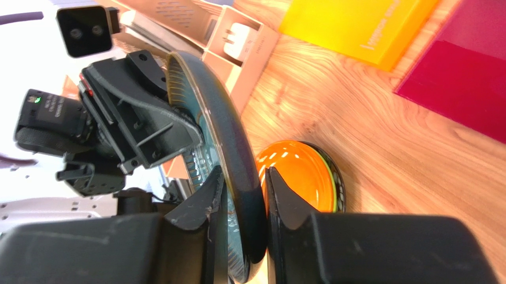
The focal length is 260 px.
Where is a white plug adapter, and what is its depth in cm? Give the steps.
Location: (241, 36)
Edges: (231, 57), (245, 25)
Size in the image = √((245 − 231)² + (57 − 25)²) = 35 px
Physical size ≈ 5.6 cm
Distance from the camera = focal length × physical size / size in the image = 260 × 5.6 / 35 = 41.6 cm
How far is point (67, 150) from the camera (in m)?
0.263
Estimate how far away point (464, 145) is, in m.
0.223
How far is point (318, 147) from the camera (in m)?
0.318
